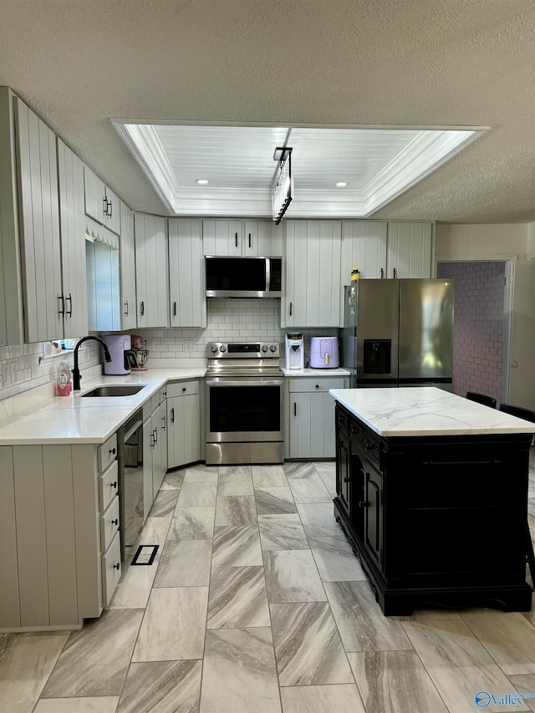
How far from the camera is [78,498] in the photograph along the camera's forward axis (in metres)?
1.95

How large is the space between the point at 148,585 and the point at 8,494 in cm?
89

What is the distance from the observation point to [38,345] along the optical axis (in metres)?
2.76

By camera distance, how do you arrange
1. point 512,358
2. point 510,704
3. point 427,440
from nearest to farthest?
1. point 510,704
2. point 427,440
3. point 512,358

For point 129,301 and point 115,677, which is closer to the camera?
point 115,677

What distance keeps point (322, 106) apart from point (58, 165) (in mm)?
1419

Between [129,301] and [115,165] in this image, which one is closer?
[115,165]

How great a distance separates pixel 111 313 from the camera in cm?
353

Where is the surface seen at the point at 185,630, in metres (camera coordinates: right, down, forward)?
(-0.37, 1.24, 1.97)

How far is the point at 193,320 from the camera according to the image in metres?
4.33

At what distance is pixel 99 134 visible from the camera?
2.34 metres

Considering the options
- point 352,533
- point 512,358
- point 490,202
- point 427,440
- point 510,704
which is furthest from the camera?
point 512,358

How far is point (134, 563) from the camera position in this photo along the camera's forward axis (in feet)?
8.32

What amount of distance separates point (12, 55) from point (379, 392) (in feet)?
8.44

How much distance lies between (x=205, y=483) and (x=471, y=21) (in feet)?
11.3

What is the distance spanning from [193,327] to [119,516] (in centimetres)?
237

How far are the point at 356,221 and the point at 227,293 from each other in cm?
148

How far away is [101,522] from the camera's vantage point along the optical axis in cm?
203

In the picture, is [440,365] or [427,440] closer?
[427,440]

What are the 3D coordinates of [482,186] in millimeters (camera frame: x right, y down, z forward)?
(1633, -1287, 3305)

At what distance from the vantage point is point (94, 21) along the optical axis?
1460 mm

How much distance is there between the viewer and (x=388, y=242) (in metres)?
4.40

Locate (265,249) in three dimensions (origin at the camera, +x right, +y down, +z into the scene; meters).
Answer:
(-0.02, -1.07, 4.35)
